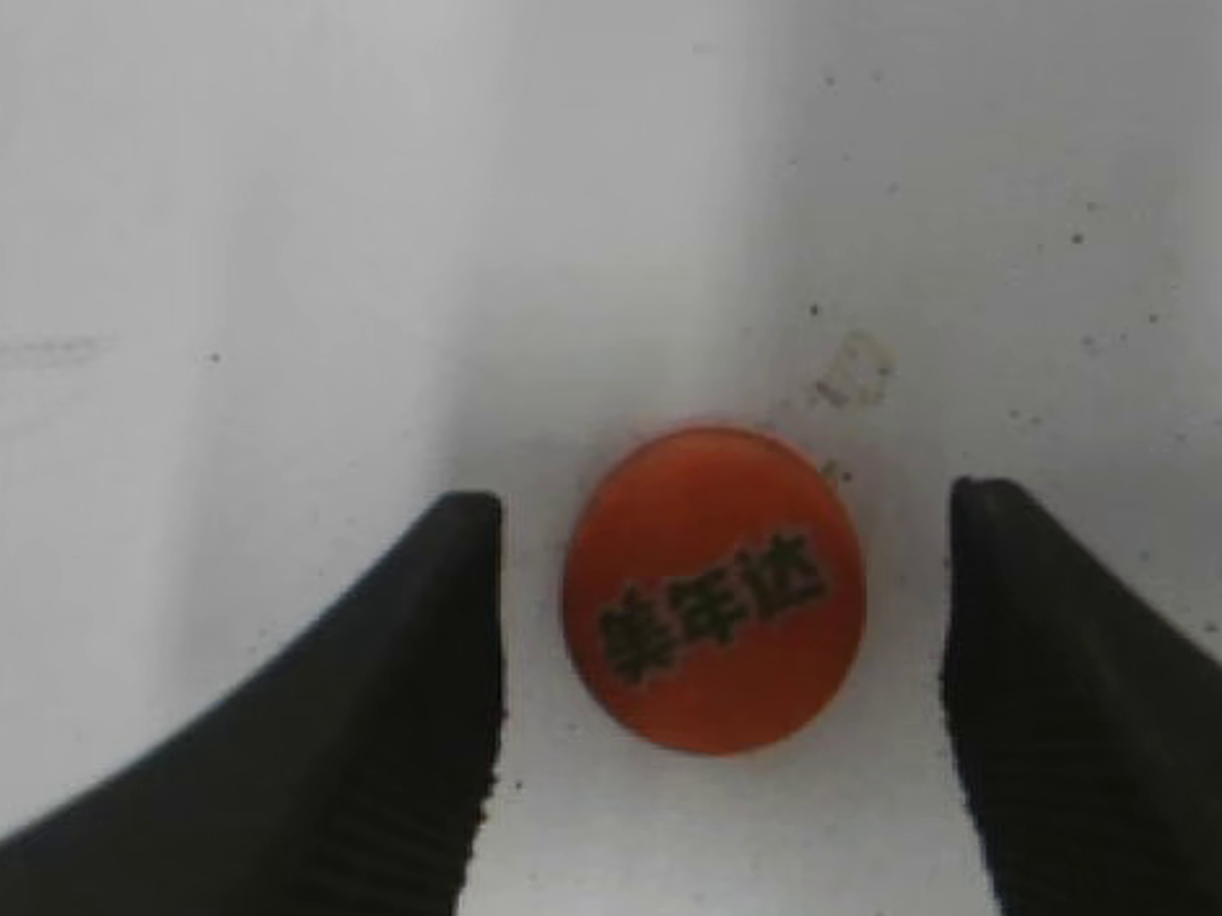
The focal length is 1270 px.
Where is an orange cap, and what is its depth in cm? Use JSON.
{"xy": [714, 595], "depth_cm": 11.7}
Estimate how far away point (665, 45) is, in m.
0.126
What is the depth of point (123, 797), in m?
0.072
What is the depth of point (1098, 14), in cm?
12.2
